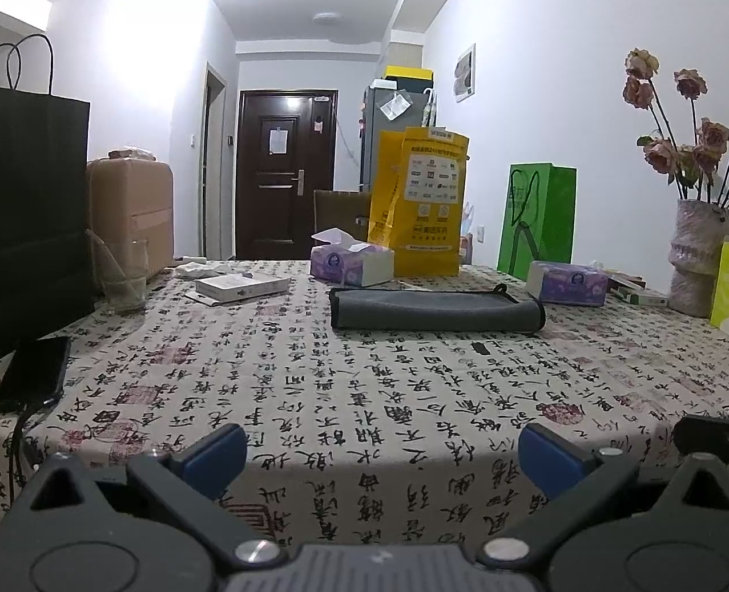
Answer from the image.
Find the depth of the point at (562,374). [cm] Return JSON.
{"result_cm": 41.1}
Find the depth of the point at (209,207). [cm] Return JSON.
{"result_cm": 408.1}
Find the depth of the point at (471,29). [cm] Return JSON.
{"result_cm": 227.9}
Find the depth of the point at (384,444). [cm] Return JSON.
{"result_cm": 28.8}
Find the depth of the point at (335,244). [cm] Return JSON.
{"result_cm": 76.8}
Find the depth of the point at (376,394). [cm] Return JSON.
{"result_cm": 36.3}
